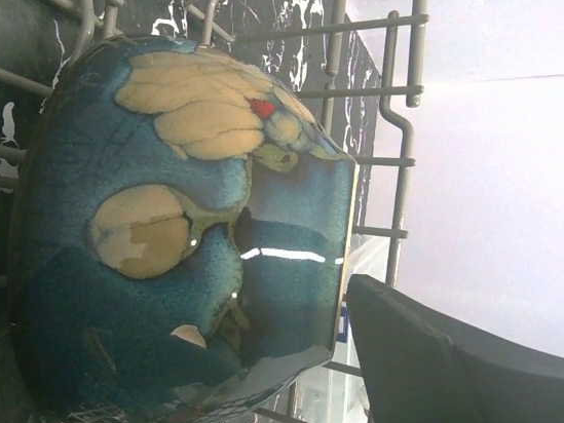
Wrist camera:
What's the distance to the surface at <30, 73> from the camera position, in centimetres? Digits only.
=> 12.7
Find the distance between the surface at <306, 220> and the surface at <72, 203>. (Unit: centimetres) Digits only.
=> 4.8
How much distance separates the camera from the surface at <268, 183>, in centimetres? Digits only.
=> 9.1
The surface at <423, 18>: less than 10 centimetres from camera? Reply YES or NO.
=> NO
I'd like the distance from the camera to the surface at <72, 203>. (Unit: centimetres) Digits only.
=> 8.1
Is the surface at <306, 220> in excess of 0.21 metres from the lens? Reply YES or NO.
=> NO
